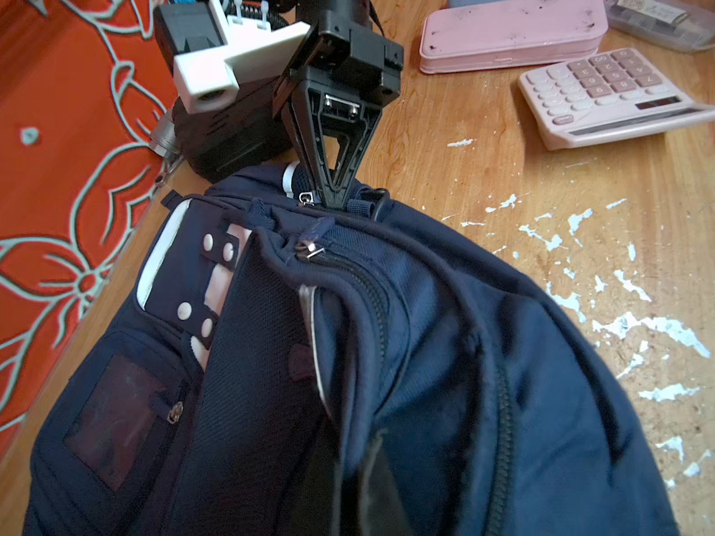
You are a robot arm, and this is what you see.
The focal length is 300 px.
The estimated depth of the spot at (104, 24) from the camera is 0.369 meters.
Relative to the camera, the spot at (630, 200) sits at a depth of 0.286 meters.
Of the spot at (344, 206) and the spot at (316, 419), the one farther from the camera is the spot at (344, 206).
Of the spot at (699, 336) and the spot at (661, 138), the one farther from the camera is the spot at (661, 138).
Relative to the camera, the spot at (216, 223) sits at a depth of 0.242 meters.
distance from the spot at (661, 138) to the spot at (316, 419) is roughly 0.402 meters
